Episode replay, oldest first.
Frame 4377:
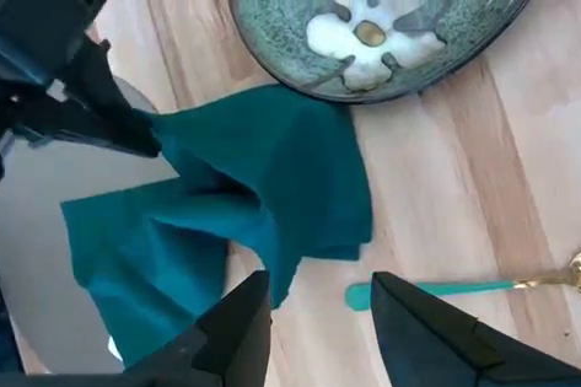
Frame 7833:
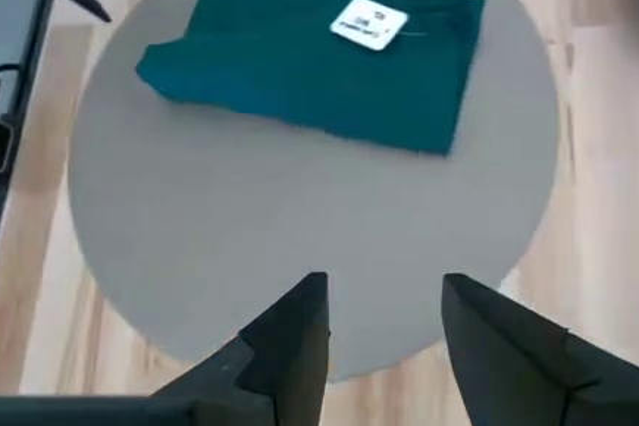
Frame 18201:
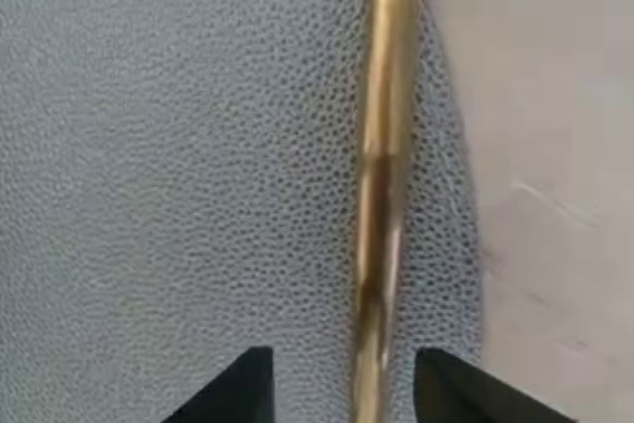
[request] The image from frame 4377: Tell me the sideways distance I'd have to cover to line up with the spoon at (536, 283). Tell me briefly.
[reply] Should be 14.1 centimetres to the right.
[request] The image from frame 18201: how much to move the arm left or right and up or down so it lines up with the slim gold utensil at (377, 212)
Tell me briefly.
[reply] Approximately 0.5 centimetres to the right and 2.6 centimetres up.
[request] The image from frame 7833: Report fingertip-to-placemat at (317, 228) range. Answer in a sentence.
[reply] The placemat at (317, 228) is 22.9 centimetres away.
